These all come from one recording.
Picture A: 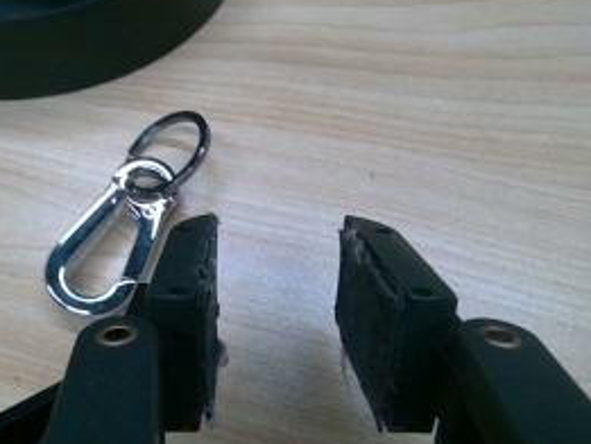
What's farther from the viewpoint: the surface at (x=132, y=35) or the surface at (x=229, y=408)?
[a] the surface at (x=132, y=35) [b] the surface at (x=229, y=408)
a
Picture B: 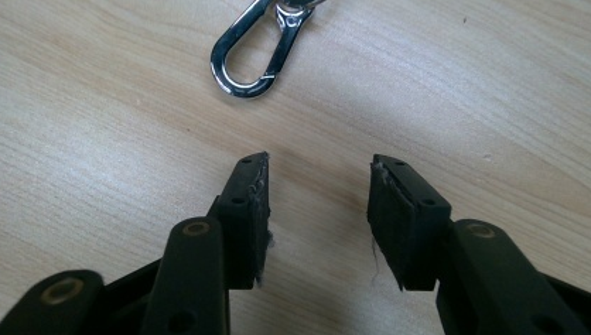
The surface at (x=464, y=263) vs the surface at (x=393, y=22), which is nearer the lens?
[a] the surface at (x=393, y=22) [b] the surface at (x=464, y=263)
b
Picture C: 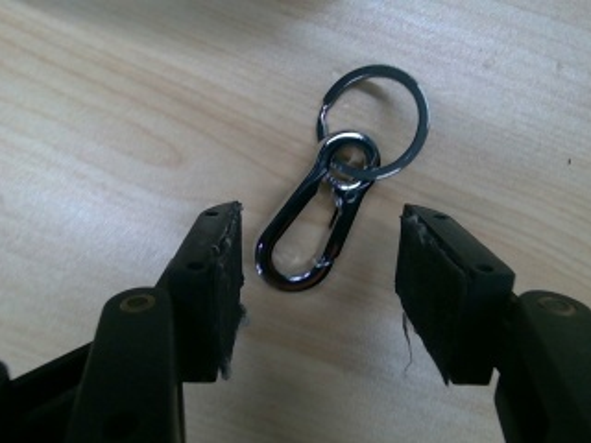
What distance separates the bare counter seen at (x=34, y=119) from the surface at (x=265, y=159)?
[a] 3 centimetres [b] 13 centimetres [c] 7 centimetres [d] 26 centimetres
c
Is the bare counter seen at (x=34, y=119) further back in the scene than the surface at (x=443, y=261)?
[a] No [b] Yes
b
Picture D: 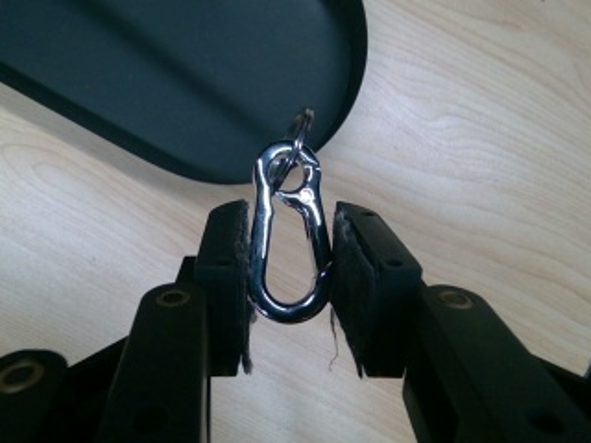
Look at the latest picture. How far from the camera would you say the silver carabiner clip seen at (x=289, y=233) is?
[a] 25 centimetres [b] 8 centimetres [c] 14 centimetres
a
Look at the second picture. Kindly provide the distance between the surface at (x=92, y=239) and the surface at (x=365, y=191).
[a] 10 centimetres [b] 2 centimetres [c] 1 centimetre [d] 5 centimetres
a
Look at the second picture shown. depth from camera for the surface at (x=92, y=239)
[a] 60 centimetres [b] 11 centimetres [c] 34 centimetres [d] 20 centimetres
b
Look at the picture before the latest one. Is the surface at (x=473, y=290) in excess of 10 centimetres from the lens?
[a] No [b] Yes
a
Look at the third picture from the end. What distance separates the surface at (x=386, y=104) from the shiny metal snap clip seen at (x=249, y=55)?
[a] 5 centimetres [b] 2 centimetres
a
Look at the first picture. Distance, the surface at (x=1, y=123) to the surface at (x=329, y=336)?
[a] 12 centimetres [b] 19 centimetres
a
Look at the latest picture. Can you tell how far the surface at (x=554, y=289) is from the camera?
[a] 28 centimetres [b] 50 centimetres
a
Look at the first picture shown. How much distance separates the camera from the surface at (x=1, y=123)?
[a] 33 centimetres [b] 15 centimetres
b
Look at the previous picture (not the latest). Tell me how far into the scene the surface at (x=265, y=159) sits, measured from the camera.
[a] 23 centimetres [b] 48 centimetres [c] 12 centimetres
c
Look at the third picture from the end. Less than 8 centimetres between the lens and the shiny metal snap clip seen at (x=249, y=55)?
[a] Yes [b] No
b
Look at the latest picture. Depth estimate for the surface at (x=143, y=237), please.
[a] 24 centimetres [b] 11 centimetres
a
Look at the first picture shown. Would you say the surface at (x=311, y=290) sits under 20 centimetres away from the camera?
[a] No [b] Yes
b
